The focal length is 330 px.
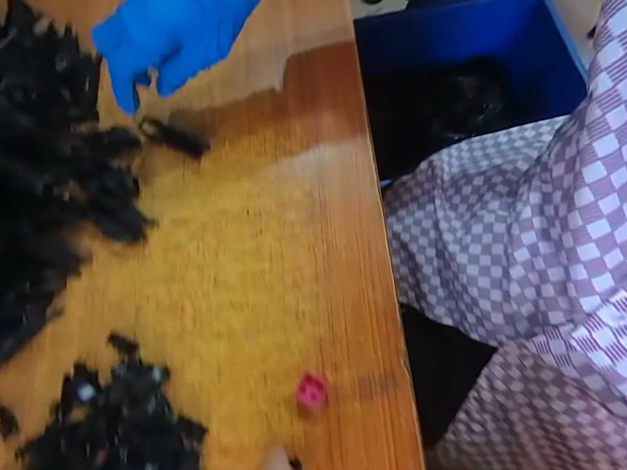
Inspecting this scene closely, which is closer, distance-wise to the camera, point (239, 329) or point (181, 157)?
point (239, 329)

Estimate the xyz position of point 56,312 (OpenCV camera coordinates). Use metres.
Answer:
(-0.227, 0.069, 0.295)

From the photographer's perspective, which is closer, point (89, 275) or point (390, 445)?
point (390, 445)

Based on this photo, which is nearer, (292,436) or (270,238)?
(292,436)

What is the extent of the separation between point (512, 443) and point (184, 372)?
0.331m

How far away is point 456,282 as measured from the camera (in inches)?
13.52

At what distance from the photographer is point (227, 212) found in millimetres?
321

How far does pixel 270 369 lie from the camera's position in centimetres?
27.8

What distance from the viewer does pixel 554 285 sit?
252 millimetres

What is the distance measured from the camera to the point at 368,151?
0.332 metres

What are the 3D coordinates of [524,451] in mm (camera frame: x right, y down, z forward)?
(214, 220, 339)

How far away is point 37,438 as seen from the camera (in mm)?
261

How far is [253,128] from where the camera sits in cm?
34.4

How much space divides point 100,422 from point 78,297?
0.108m

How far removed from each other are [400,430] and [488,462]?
0.598 feet

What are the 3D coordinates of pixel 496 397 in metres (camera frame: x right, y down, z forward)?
(0.178, 0.158, 0.324)

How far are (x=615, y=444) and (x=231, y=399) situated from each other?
333mm

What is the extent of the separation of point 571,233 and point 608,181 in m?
0.037

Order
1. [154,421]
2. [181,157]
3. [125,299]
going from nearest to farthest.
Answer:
[154,421] → [125,299] → [181,157]

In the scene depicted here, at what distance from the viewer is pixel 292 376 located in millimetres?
275

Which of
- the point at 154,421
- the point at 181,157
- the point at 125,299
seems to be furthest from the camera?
the point at 181,157

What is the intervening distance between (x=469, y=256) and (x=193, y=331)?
0.267 meters

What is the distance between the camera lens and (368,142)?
0.335 metres
